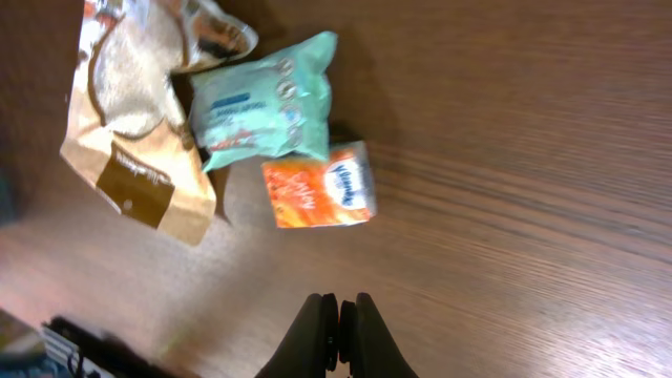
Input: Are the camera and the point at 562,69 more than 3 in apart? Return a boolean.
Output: True
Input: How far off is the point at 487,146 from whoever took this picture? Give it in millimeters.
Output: That's 206 mm.
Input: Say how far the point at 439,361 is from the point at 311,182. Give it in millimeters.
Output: Roughly 172 mm in a straight line.
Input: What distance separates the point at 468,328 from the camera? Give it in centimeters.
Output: Its depth is about 24.4 cm.
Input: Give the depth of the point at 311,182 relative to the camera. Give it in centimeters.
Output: Close to 23.3 cm.
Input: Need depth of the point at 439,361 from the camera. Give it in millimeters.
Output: Estimated at 262 mm.
